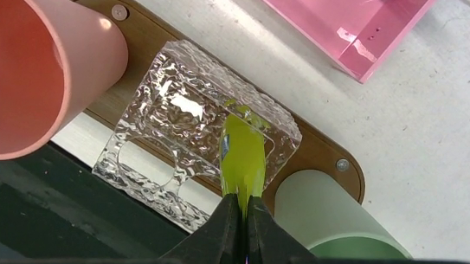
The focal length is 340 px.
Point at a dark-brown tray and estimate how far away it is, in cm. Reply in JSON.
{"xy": [319, 154], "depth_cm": 30.2}
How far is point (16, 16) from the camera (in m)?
0.210
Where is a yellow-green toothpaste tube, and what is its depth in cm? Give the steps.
Pixel: (242, 161)
Edges: (220, 167), (265, 167)
Size in pixels = 265 − 220 = 45 px
True size ≈ 2.1 cm
Distance = focal length × true size ÷ size in pixels = 340 × 2.1 ÷ 45 = 15.9 cm
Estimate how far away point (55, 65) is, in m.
0.265
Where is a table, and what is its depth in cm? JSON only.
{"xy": [86, 230], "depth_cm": 35.8}
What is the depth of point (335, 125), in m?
0.320
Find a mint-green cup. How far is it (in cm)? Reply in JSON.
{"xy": [341, 222], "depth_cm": 19.6}
